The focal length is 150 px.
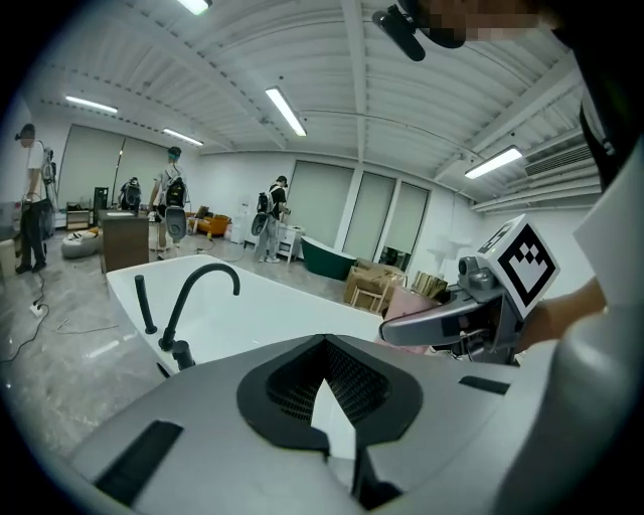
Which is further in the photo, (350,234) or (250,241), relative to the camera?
(250,241)

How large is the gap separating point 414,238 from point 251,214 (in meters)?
4.30

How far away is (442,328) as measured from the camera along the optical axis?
0.11 metres

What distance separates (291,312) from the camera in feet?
3.12

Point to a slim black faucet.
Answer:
[180, 303]

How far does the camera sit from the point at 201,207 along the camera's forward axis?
413.9 centimetres

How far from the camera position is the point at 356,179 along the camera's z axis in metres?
3.30

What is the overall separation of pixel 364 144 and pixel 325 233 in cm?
220.1

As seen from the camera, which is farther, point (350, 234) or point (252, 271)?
point (350, 234)

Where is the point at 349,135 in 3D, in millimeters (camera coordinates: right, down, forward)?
(564, -2456, 2522)

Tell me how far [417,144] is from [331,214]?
7.697 feet

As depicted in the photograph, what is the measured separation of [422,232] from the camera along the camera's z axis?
3113 mm

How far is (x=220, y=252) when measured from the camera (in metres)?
2.84

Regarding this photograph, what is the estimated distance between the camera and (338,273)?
3.22 metres

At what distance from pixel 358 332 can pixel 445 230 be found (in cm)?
356.5

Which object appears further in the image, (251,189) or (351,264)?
(251,189)

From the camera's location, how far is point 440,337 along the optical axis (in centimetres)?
11.0

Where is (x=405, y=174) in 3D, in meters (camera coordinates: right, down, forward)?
(1.958, -1.965, 3.039)
